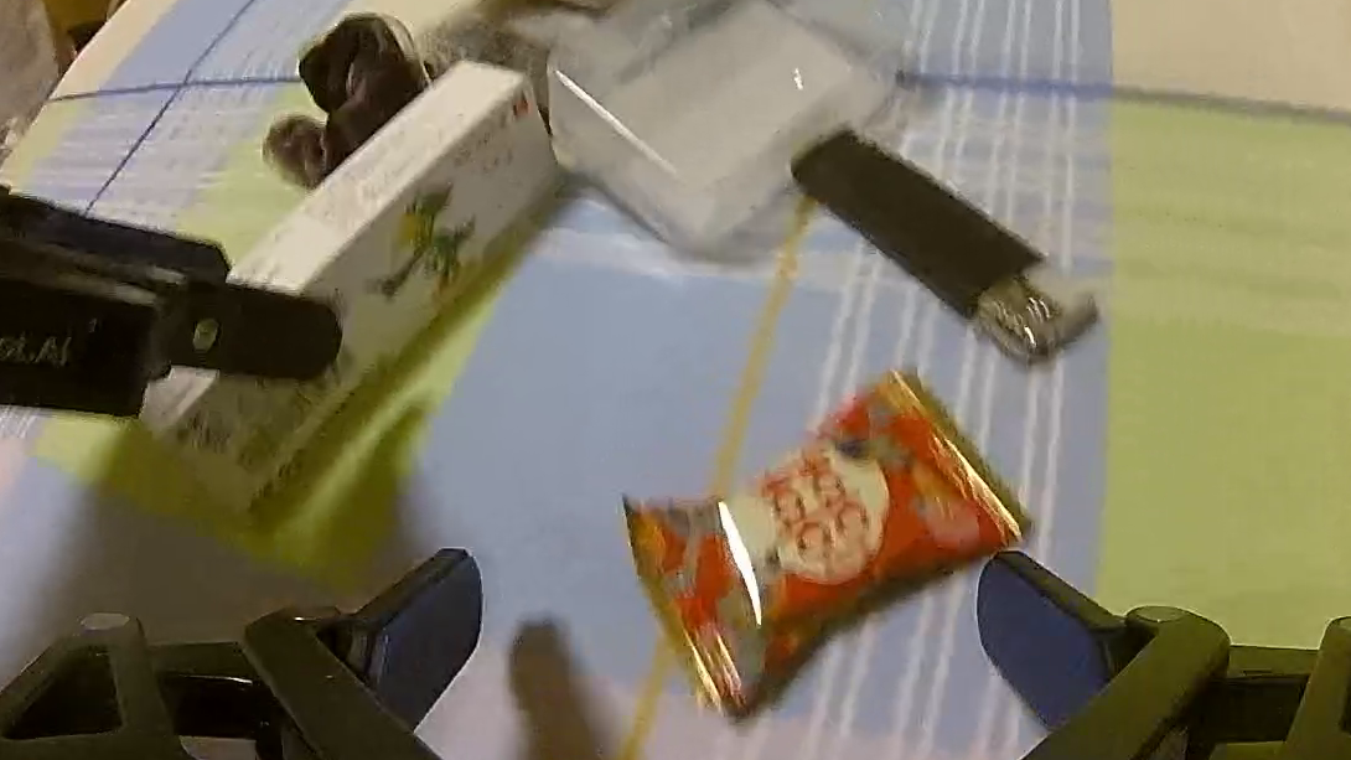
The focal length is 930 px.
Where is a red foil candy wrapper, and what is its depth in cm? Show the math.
Location: (886, 501)
Endpoints: (663, 622), (961, 433)
Apparent size = sqrt((961 - 663)**2 + (622 - 433)**2) = 353 px
True size ~ 6.6 cm
Depth = focal length * true size / apparent size = 930 * 6.6 / 353 = 17.4 cm
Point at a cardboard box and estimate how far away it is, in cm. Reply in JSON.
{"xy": [397, 232], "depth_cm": 21.2}
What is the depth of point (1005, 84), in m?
0.24
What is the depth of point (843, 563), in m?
0.16
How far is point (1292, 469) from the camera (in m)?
0.16
